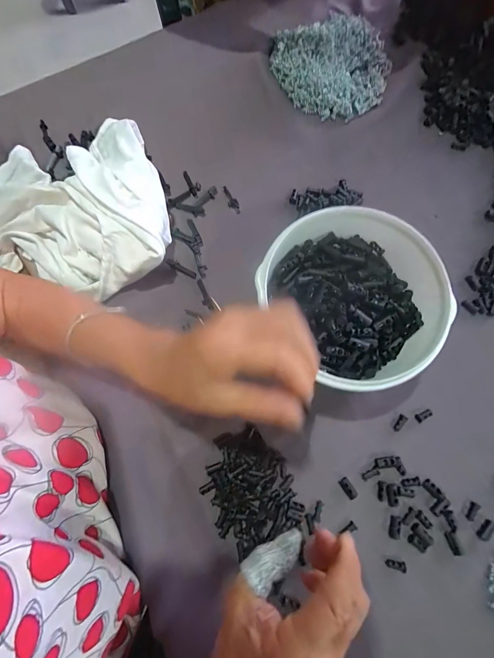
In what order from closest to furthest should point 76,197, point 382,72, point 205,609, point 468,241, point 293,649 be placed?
1. point 293,649
2. point 205,609
3. point 76,197
4. point 468,241
5. point 382,72

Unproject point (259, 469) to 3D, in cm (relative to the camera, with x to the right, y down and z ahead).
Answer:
(1.2, 13.6, 30.1)

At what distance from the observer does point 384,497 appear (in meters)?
0.29

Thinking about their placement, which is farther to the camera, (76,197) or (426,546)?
(76,197)

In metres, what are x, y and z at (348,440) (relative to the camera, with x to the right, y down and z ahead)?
(0.101, 0.111, 0.310)

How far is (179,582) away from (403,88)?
60.9cm

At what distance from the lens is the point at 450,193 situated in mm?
376

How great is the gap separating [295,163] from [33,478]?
401 mm

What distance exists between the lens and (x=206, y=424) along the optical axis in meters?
0.31

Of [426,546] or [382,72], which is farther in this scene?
[382,72]

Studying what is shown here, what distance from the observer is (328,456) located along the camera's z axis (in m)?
0.31

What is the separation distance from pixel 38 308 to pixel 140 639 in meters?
0.42

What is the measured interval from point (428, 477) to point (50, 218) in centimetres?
46.1

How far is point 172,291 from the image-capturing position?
1.144 ft

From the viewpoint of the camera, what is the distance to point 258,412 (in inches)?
7.81

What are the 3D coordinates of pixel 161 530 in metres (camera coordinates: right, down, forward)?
(-0.079, 0.187, 0.288)

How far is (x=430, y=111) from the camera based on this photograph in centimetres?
38.5

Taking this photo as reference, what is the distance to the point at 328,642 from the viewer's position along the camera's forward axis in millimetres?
183

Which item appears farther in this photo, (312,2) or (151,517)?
(312,2)

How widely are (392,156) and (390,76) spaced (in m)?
0.12

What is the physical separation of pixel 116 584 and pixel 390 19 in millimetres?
720

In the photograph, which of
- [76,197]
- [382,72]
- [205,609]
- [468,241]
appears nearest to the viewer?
[205,609]

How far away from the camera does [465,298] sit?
337 millimetres
